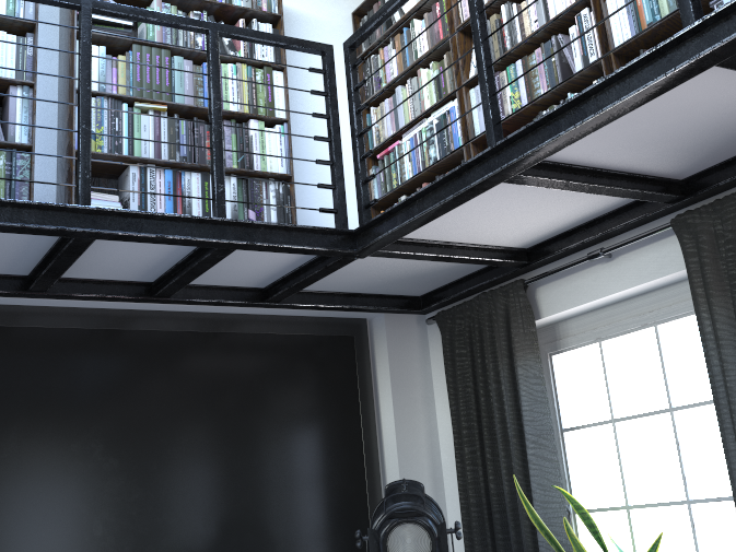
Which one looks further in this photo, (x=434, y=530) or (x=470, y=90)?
(x=470, y=90)

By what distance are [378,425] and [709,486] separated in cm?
175

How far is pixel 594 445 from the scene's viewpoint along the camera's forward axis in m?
4.19

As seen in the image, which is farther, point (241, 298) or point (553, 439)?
point (241, 298)

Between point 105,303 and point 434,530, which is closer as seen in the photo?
point 434,530

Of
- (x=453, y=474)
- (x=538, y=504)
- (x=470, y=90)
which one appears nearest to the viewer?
(x=538, y=504)

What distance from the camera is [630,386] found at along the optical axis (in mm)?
4027

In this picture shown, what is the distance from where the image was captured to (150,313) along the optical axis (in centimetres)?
444

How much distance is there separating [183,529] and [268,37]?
2.14 meters

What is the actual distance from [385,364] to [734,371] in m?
1.99

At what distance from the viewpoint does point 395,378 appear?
489 centimetres

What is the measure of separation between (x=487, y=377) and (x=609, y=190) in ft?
4.44

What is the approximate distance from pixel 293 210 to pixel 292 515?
1404 mm

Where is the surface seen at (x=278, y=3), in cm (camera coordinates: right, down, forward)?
(-45, -137, 479)

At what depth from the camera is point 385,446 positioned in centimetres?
488

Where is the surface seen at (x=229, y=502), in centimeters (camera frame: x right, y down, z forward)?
(-62, 101, 441)

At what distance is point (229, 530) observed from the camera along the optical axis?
4.38 metres

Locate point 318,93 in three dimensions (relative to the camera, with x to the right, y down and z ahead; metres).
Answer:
(-0.20, -0.76, 3.97)

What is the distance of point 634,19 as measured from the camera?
350 cm

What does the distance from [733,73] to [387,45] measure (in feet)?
8.92

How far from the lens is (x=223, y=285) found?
4447 mm

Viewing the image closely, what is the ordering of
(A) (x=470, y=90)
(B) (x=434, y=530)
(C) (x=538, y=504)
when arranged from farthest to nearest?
(A) (x=470, y=90)
(C) (x=538, y=504)
(B) (x=434, y=530)

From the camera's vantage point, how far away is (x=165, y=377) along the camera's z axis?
4.41 meters
